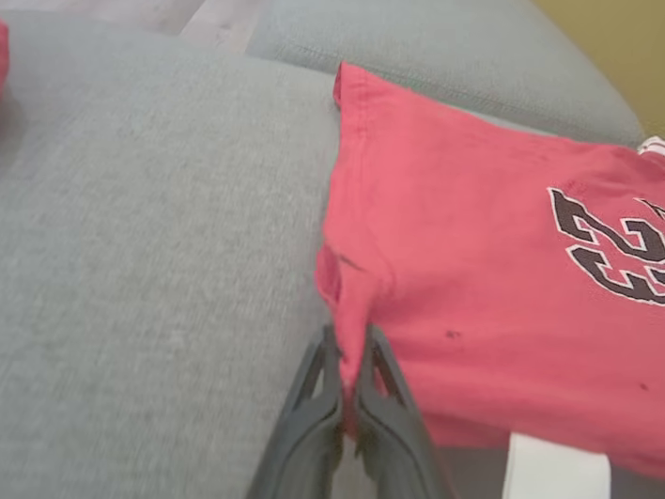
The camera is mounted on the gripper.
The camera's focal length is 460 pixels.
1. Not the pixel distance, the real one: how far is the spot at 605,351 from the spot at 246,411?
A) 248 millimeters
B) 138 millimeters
B
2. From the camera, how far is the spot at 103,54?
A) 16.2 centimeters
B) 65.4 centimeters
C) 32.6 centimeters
C
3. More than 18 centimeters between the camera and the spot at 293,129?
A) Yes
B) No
A
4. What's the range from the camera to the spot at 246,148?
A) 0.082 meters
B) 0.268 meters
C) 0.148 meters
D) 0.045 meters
B
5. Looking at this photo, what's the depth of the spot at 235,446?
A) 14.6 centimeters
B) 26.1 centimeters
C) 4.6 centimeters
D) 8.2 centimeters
A
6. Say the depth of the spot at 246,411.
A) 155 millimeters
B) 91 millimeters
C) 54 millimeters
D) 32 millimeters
A
